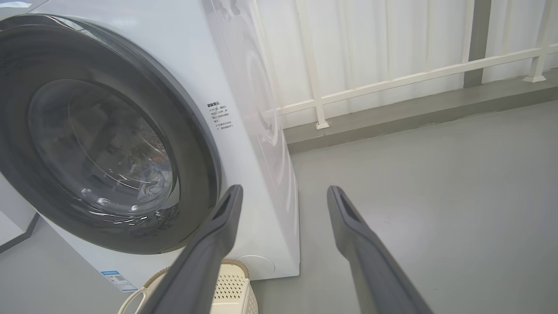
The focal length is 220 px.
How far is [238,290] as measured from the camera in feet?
1.88

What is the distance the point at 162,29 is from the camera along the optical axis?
29.4 centimetres

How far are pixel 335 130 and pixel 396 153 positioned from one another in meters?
0.35

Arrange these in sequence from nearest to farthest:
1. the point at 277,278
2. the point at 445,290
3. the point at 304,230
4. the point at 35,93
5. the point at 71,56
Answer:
the point at 71,56, the point at 35,93, the point at 445,290, the point at 277,278, the point at 304,230

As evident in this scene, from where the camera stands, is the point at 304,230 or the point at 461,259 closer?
the point at 461,259

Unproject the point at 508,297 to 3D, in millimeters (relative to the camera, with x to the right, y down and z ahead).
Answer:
(489, 259, 417)

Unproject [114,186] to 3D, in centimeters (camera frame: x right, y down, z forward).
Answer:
(-40.1, 3.0, 52.6)

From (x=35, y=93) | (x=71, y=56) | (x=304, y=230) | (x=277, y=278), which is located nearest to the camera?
(x=71, y=56)

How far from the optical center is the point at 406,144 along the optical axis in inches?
40.59

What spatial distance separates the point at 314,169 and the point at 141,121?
812 millimetres

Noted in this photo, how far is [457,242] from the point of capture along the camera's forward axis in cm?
55.5

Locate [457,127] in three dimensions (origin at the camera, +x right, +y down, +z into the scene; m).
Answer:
(0.894, -0.231, 1.034)

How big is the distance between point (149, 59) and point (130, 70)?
0.101ft

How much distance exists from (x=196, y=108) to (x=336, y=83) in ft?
3.60

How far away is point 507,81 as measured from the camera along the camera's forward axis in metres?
1.14

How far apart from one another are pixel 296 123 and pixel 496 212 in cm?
106.1

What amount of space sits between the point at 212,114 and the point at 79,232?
1.475ft

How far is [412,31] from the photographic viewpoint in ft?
3.50

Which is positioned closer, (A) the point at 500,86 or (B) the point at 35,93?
(B) the point at 35,93

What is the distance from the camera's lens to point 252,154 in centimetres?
38.9

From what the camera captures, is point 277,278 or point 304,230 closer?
point 277,278

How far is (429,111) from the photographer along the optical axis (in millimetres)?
1091

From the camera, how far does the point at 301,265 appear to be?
2.069ft
